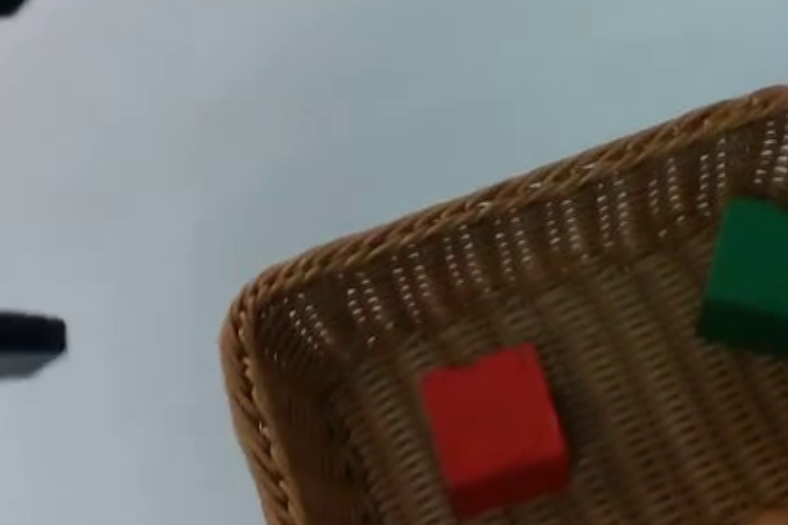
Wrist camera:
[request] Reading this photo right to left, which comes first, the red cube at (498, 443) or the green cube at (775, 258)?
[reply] the green cube
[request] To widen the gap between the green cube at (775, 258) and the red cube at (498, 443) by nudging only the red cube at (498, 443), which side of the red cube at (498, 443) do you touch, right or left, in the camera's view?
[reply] right
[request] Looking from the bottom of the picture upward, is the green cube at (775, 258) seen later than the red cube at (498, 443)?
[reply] yes
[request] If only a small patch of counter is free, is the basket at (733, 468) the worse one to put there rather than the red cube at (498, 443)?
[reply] yes
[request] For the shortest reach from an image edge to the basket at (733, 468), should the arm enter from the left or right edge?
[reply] right
